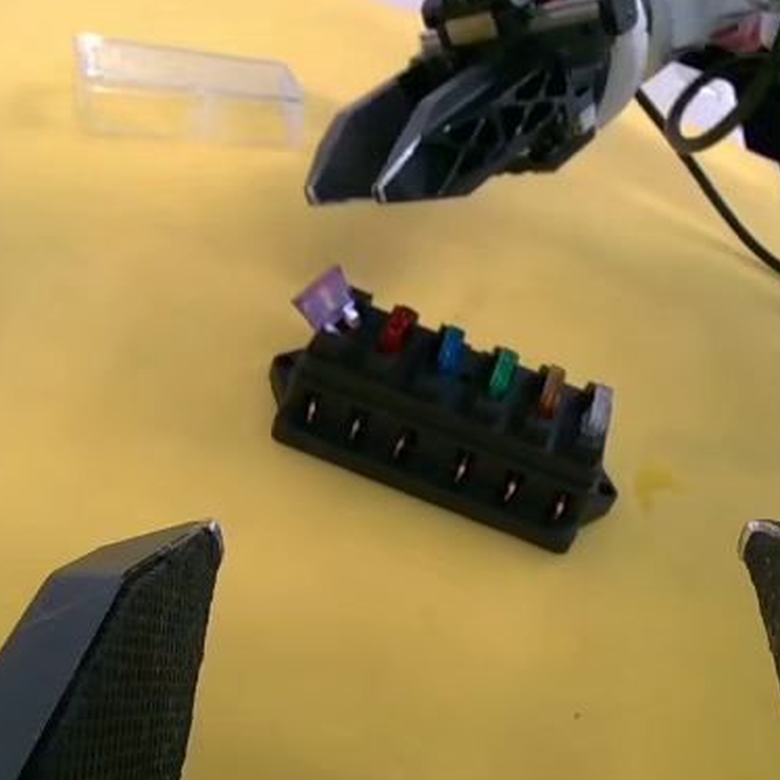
**Question:** If the blue fuse at pixel [453, 338] were stacked directly on top of the purple fuse at pixel [324, 303], which way would the blue fuse at pixel [453, 338] have to shift sideways in the image: left or right?
A: right
B: left
**Answer:** B

**Question:** If this camera image were flipped horizontally once, which side of the blue fuse at pixel [453, 338] would the purple fuse at pixel [324, 303] be on: right or left?
A: right
B: left
**Answer:** A

